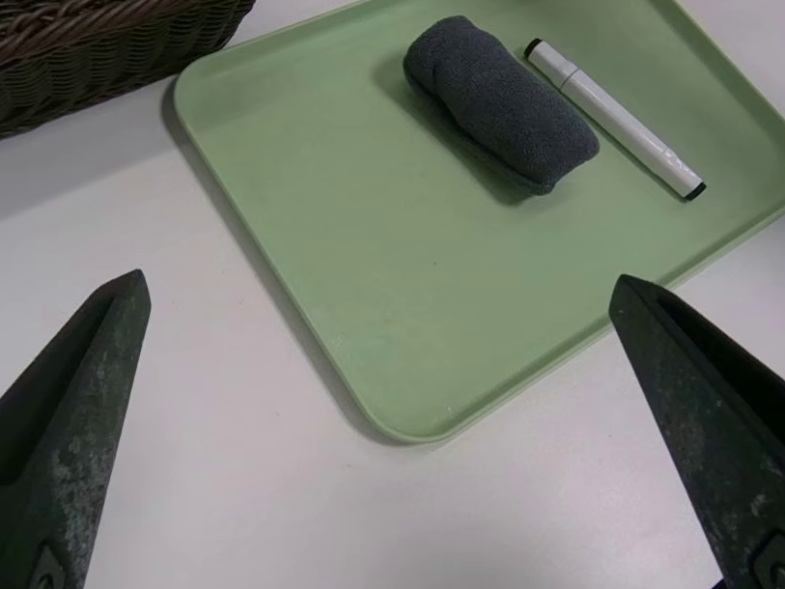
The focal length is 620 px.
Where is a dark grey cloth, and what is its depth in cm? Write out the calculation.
Location: (514, 117)
Endpoints: (426, 32), (568, 173)
Apparent size = √((568 − 426)² + (173 − 32)²) = 200 px
Actual size ≈ 12.0 cm
Depth = focal length × actual size ÷ apparent size = 620 × 12.0 ÷ 200 = 37.2 cm
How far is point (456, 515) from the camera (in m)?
0.32
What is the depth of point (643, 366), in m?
0.11
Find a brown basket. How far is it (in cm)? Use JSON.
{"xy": [42, 35], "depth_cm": 27.0}
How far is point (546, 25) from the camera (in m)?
0.45
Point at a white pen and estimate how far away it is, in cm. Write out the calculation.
Location: (664, 160)
Endpoints: (530, 45), (699, 193)
Apparent size = √((699 − 530)² + (193 − 45)²) = 225 px
Actual size ≈ 14.9 cm
Depth = focal length × actual size ÷ apparent size = 620 × 14.9 ÷ 225 = 41.1 cm
